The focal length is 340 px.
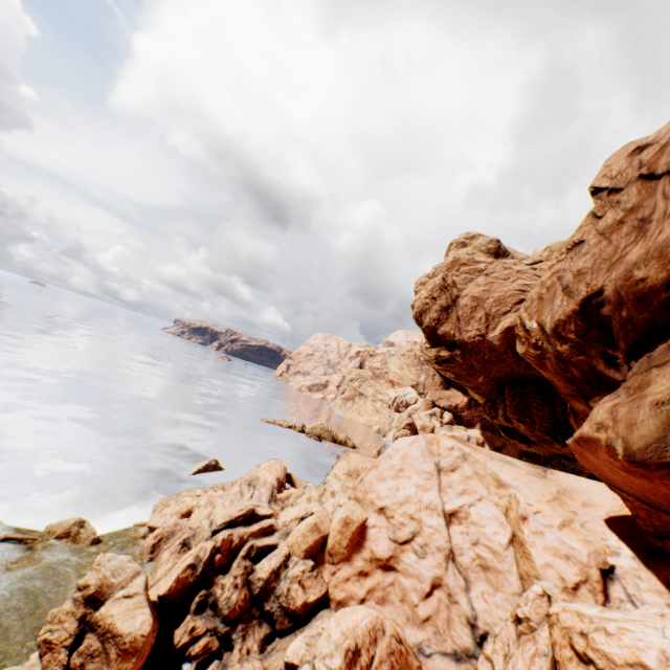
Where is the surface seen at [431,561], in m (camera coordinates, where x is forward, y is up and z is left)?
(12.68, -8.58, -3.67)

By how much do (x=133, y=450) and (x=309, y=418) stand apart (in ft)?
157

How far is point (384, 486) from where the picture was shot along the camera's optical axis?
47.6 feet

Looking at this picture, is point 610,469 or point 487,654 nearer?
point 610,469

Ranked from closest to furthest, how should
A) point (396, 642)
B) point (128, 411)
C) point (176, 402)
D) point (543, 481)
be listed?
point (396, 642), point (543, 481), point (128, 411), point (176, 402)

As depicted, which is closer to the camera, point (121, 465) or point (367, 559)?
point (367, 559)

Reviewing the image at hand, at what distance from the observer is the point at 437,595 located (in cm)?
1220

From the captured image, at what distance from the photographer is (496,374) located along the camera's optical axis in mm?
42969

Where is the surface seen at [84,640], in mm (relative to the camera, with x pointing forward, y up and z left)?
(10273, -9358, 7689)

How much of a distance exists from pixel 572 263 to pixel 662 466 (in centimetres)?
775

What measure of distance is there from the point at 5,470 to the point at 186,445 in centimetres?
1518

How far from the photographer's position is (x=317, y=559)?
46.2 feet

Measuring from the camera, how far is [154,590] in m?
12.9

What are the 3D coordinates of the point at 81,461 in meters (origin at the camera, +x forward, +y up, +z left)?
(24.89, -9.37, 18.86)

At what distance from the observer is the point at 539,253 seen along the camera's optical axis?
1943 inches

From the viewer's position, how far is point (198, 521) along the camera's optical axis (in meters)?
16.7

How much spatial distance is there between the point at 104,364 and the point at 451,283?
199ft

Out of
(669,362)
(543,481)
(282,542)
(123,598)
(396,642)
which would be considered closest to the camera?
(669,362)

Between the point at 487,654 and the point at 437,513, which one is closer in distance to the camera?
the point at 487,654

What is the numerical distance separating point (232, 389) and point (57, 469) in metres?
57.0

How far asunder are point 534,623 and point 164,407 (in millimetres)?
46535

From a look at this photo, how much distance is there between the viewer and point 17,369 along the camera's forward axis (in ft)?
137

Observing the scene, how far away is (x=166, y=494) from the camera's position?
950 inches
